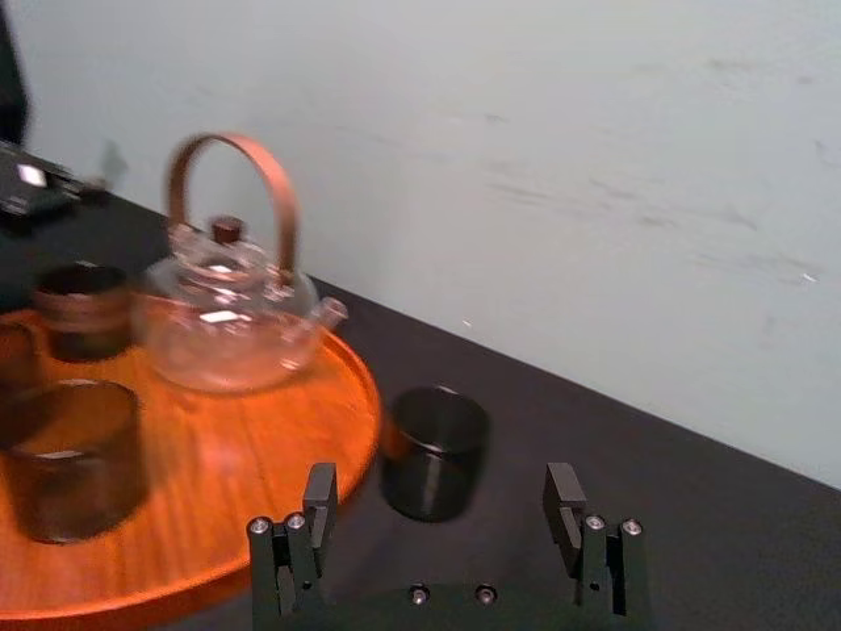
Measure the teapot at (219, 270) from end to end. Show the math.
True size ≈ 18.7 cm
Endpoints: (172, 163), (270, 385)
Size in the image = √((270 − 172)² + (385 − 163)²) = 243 px
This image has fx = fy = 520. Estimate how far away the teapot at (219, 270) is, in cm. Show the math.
Distance from the camera = focal length × true size / size in the image = 520 × 18.7 / 243 = 40.0 cm
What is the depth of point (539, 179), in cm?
47.9
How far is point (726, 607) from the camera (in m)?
0.295
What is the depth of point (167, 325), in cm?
37.5
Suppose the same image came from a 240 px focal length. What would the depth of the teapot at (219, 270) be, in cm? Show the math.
Distance from the camera = focal length × true size / size in the image = 240 × 18.7 / 243 = 18.5 cm
